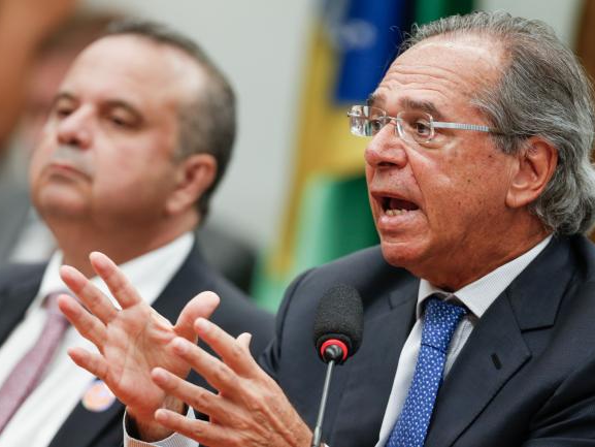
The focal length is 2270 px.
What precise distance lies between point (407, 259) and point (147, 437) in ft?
2.37

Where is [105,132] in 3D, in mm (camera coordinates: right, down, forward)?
(-579, -274, 6835)

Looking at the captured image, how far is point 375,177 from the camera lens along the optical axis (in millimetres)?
5270

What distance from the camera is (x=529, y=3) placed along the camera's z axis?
9.83m

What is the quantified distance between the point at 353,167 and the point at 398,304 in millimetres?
5103

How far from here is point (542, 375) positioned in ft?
15.7

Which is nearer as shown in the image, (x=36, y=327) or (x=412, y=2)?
(x=36, y=327)

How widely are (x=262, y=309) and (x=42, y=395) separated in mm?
771

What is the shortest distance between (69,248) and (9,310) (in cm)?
26

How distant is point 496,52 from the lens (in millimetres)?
5231

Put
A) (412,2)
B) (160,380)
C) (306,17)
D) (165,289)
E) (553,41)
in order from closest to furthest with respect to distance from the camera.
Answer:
(160,380), (553,41), (165,289), (412,2), (306,17)

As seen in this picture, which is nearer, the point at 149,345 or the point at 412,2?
the point at 149,345

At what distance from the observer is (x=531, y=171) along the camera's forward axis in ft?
17.3

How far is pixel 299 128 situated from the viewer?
1115 centimetres

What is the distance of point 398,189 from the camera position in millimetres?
5164

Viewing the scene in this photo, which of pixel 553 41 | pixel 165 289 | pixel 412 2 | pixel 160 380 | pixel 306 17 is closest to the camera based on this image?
pixel 160 380

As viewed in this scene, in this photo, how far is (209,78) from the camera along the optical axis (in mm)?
7297

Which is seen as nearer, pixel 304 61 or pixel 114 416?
pixel 114 416

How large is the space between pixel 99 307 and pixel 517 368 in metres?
0.91

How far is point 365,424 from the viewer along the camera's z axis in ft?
16.9

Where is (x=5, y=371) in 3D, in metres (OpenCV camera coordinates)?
(-0.85, 0.43, 6.57)

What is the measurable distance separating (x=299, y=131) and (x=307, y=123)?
122mm

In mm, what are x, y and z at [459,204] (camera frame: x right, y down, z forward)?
(368, -42, 5145)
